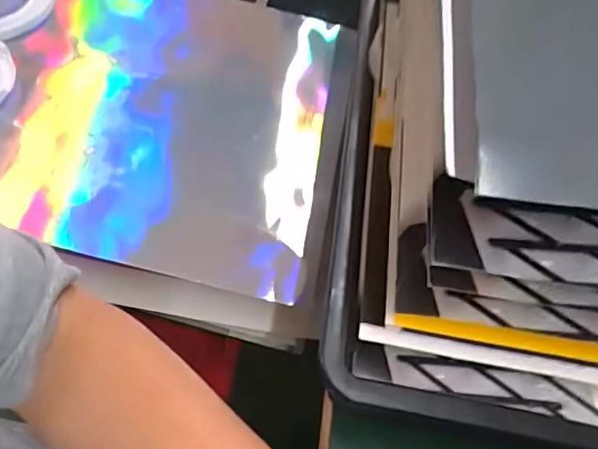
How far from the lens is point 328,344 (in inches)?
13.31

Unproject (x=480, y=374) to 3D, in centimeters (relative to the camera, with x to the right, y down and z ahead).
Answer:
(11.4, 9.7, 34.5)

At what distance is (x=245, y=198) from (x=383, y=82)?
159 mm

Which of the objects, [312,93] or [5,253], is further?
[312,93]

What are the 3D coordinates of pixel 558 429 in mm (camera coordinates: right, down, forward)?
(153, 124, 326)

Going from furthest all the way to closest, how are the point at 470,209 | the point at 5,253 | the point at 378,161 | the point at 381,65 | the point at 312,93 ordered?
the point at 312,93
the point at 381,65
the point at 378,161
the point at 470,209
the point at 5,253

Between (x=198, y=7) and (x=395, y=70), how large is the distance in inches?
12.06

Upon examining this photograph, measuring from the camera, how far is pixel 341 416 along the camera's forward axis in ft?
1.258

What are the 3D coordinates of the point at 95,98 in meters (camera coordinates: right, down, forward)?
(-0.207, -0.127, 0.525)

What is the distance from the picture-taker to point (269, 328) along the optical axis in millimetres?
510

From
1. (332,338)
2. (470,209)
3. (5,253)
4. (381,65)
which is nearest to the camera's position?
(5,253)

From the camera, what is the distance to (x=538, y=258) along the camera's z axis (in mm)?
275

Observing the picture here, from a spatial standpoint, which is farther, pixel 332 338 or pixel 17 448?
pixel 17 448

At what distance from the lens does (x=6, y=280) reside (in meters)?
0.249

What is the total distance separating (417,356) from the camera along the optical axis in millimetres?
343

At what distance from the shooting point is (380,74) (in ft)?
1.557

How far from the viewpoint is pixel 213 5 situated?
63.7cm

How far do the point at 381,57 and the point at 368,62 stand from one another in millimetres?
11

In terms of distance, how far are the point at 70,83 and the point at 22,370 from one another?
359 millimetres

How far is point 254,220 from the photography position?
498 millimetres

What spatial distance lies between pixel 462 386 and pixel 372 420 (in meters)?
0.074

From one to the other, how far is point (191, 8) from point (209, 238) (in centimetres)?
32.6
